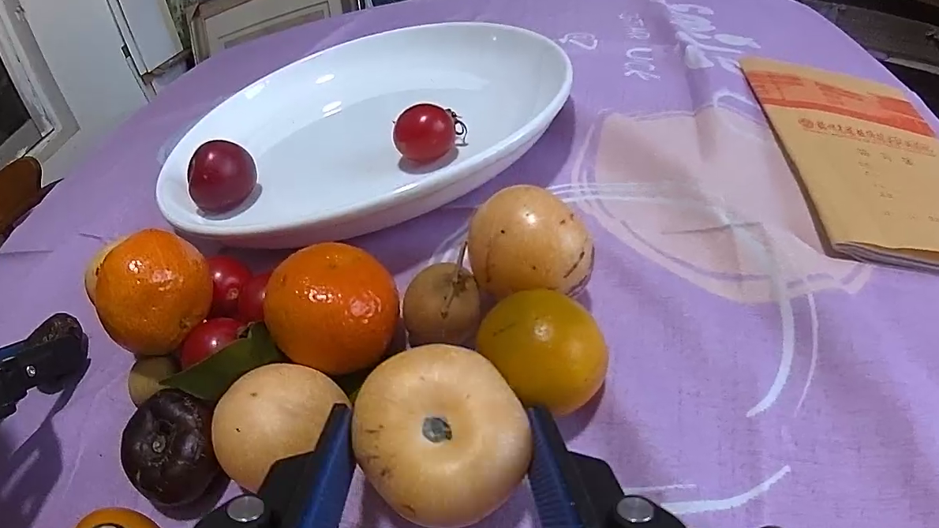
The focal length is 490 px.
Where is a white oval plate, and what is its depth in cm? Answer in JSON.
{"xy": [487, 69], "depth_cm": 30.6}
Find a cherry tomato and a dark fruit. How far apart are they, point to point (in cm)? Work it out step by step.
Cherry tomato: pixel (424, 134), depth ≈ 22.8 cm
Dark fruit: pixel (166, 444), depth ≈ 13.9 cm
Difference across the image ≈ 15.5 cm
Depth difference = 22.8 - 13.9 = 8.9 cm
Straight-line distance = √(difference across the image² + depth difference²) = √(15.5² + 8.9²) = 17.9 cm
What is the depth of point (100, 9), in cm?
102.2
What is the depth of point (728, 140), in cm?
21.8
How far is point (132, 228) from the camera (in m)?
0.30
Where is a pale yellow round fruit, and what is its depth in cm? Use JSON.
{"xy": [442, 433], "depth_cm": 11.0}
